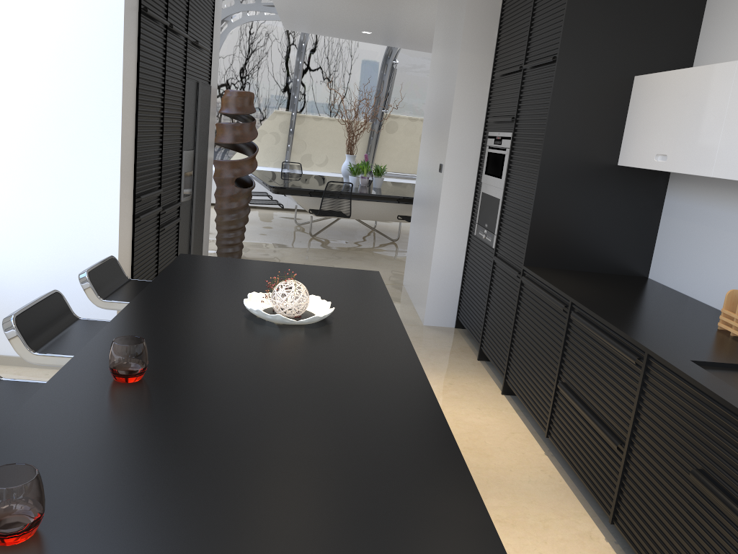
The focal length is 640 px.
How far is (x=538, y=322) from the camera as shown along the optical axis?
363cm

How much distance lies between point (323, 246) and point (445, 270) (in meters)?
3.45

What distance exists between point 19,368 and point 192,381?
8.37ft

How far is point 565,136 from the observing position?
377 cm

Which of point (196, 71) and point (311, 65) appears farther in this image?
point (311, 65)

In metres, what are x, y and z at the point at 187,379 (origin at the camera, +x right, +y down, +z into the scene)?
(-0.48, 0.27, 1.71)

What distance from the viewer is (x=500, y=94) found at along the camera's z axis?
4.76 m

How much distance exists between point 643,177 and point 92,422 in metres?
3.47

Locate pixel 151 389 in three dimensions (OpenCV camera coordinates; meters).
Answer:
(-0.55, 0.28, 1.62)

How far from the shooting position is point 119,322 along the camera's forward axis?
6.85 feet

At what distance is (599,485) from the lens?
2.77 meters

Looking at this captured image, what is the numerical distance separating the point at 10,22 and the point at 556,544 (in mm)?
3645

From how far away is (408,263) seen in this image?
263 inches

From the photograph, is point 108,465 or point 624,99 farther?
point 624,99

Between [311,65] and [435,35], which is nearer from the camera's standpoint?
[435,35]

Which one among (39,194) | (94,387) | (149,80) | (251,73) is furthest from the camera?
(251,73)

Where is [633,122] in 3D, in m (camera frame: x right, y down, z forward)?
(1.53, -0.89, 3.69)

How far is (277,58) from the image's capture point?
35.8 feet

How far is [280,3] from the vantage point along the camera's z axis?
7.54m

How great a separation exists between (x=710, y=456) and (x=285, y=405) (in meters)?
1.42

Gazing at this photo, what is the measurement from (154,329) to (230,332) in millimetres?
242

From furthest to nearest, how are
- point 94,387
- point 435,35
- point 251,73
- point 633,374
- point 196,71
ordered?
point 251,73 > point 435,35 > point 196,71 > point 633,374 > point 94,387

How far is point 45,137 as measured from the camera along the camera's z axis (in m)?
3.47
